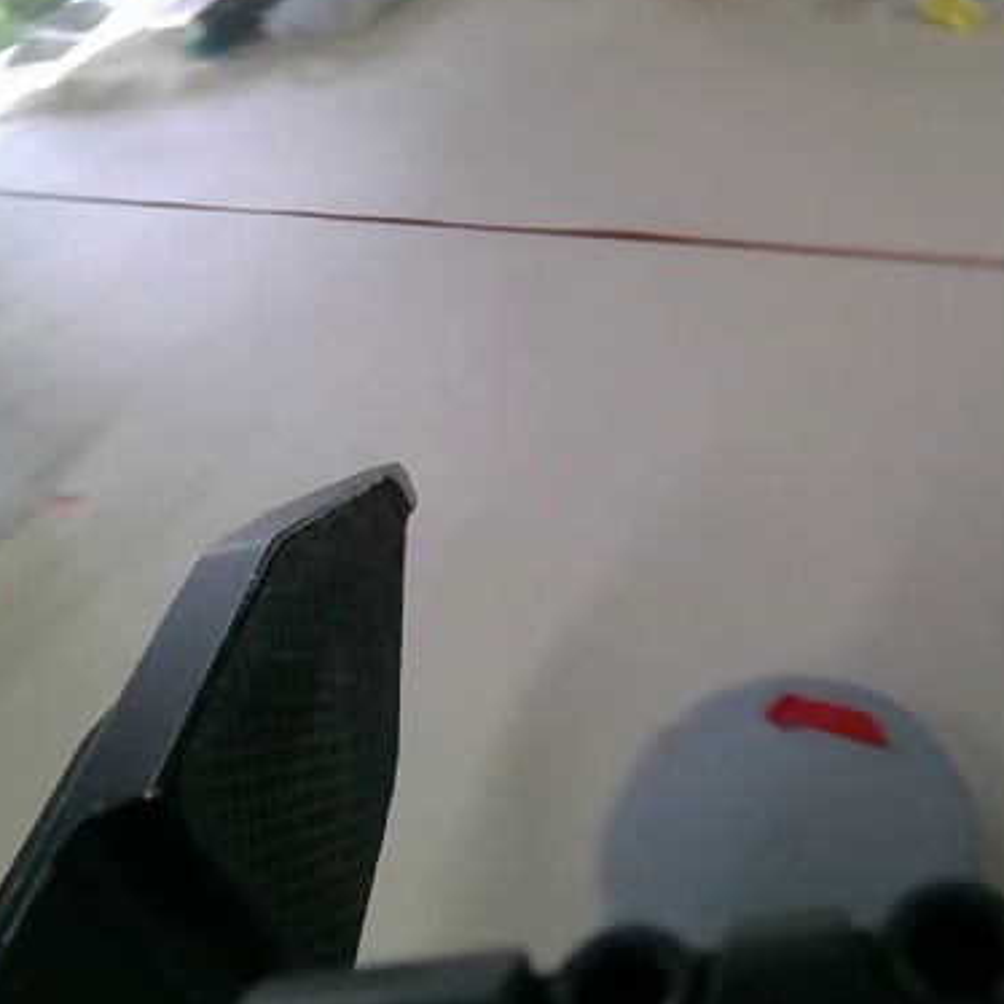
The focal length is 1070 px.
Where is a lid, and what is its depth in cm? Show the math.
Position in the image: (790, 798)
Endpoints: (604, 827), (964, 781)
Apparent span = sqrt((964 - 604)^2 + (827 - 781)^2) = 363 px
Actual span ≈ 4.0 cm
Depth = focal length * actual span / apparent span = 1070 * 4.0 / 363 = 11.8 cm
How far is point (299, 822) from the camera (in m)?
0.070
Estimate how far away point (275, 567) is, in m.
0.076
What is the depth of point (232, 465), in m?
0.225
